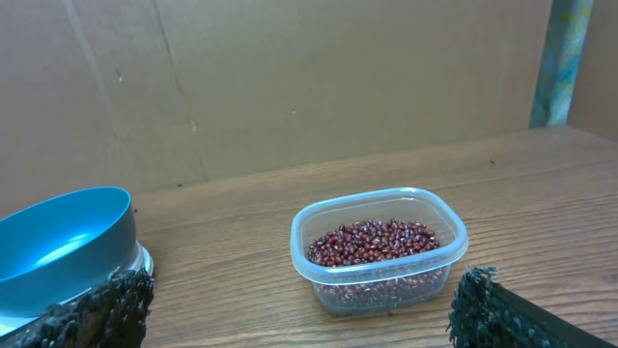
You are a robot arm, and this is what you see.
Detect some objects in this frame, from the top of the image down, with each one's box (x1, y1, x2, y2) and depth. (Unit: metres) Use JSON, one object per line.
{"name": "blue bowl", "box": [0, 187, 136, 317], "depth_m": 0.387}
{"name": "clear plastic container", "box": [291, 188, 468, 314], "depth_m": 0.270}

